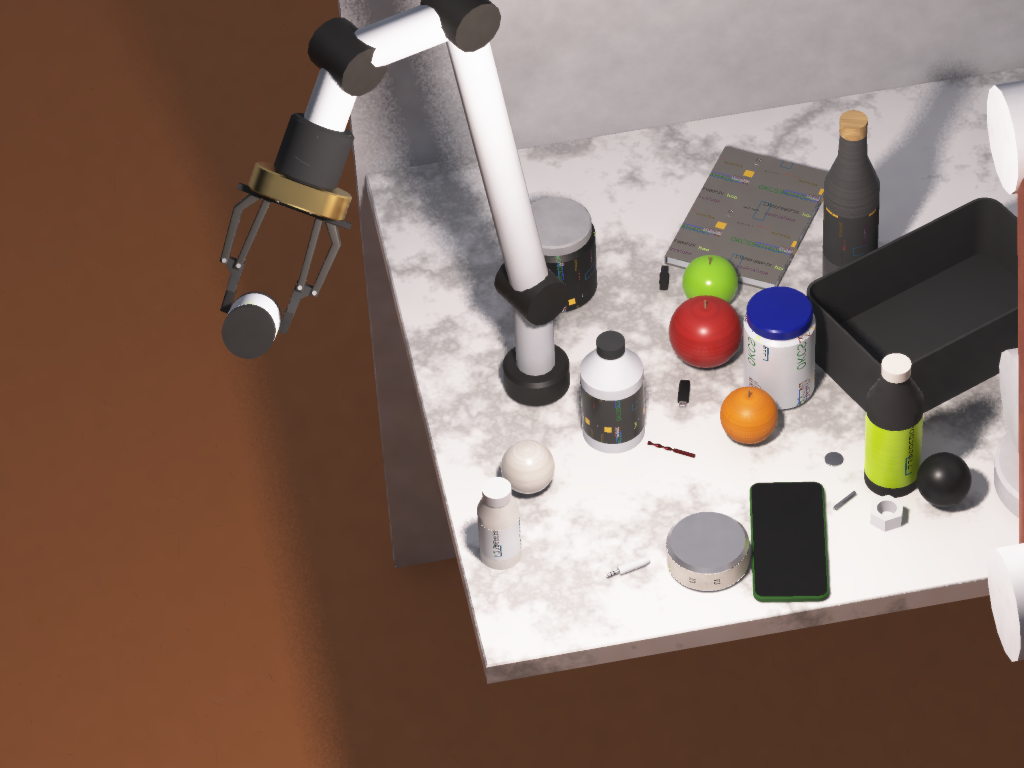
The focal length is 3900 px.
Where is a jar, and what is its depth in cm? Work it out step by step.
Location: (780, 345)
Opposite edges: (780, 286), (780, 408)
Size in the image = 408 − 286 = 122 px
True size ≈ 13.3 cm
Depth = focal length × true size / size in the image = 3900 × 13.3 / 122 = 425.2 cm
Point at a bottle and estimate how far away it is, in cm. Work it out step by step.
Location: (612, 396)
Opposite edges: (581, 393), (643, 391)
Size in the image = √((643 − 581)² + (393 − 391)²) = 62 px
True size ≈ 6.5 cm
Depth = focal length × true size / size in the image = 3900 × 6.5 / 62 = 408.9 cm
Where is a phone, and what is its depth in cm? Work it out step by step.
Location: (788, 542)
Opposite edges: (751, 543), (826, 540)
Size in the image = √((826 − 751)² + (543 − 540)²) = 75 px
True size ≈ 7.7 cm
Depth = focal length × true size / size in the image = 3900 × 7.7 / 75 = 400.4 cm
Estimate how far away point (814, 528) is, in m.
4.028
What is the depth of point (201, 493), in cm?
503.5
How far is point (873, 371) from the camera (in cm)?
409.3
